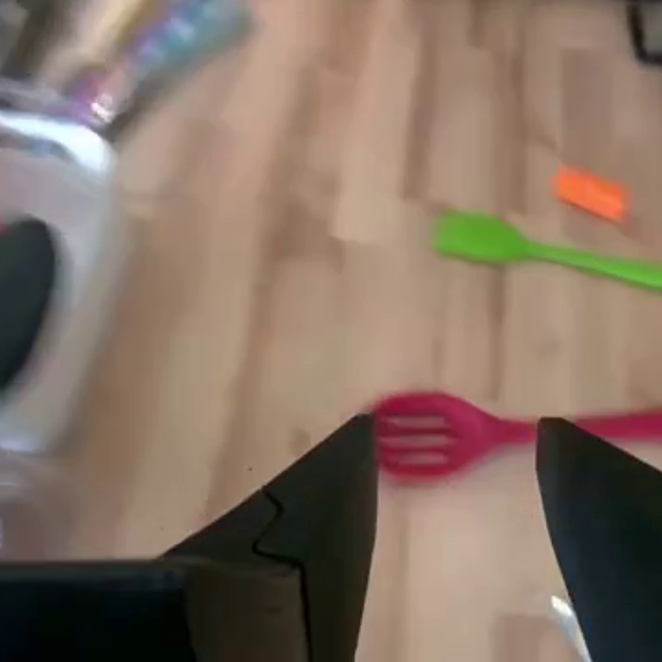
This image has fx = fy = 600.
Would a 10 cm advance of the TCP along its approach vector fall short of the green utensil @ <479, 238>?
A. Yes
B. No
A. Yes
How far should you strafe to line up with the green utensil @ <479, 238>?
A. right by 4.4 cm
B. left by 4.4 cm
A. right by 4.4 cm
